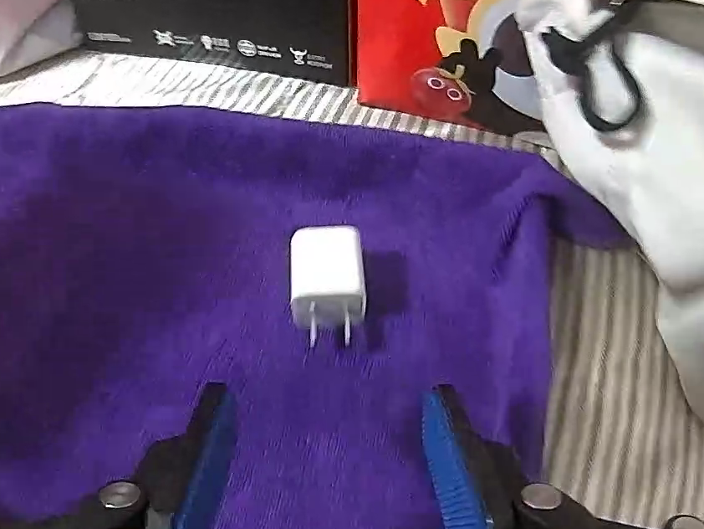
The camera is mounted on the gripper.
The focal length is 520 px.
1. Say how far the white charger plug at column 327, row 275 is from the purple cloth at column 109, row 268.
The estimated distance from the purple cloth at column 109, row 268 to the white charger plug at column 327, row 275 is 108 millimetres.
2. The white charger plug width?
The physical width of the white charger plug comes out to 27 millimetres.
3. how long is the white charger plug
The true length of the white charger plug, not its pixel size, is 39 millimetres.
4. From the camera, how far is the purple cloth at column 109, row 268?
The purple cloth at column 109, row 268 is at a depth of 224 millimetres.
